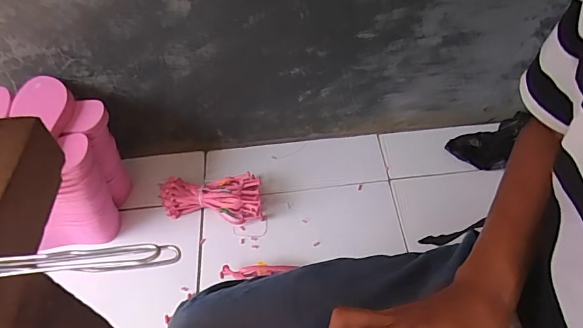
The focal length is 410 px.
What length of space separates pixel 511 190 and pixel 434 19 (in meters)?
0.407

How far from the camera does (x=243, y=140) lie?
923mm

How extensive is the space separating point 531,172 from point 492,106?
524 mm

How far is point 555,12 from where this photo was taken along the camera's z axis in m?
0.695

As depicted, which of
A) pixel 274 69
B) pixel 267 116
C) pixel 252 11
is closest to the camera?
pixel 252 11

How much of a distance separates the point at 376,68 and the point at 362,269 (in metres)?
0.454

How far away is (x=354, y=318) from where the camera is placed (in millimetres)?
313

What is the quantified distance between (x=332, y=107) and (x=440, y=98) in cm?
22.2

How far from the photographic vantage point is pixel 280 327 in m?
0.384

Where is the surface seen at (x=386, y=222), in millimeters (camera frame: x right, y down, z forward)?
(188, 116, 808)

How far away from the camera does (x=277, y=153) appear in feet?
3.033

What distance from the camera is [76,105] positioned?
73.2 centimetres

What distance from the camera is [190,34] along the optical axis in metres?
0.707

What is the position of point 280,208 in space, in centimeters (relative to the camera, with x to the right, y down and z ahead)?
(-2.3, 9.1, 83.7)

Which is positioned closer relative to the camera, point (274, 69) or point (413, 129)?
point (274, 69)

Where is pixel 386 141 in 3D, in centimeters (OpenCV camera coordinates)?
(21.0, -4.9, 90.5)

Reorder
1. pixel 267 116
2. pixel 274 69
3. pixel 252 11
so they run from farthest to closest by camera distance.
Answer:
1. pixel 267 116
2. pixel 274 69
3. pixel 252 11

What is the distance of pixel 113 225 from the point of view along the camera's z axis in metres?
0.808

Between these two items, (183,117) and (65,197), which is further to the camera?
(183,117)

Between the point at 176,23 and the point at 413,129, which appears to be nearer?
the point at 176,23

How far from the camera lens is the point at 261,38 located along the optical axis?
71.8 cm

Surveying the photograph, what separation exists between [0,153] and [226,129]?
66.8 centimetres

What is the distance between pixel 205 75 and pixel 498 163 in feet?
1.973
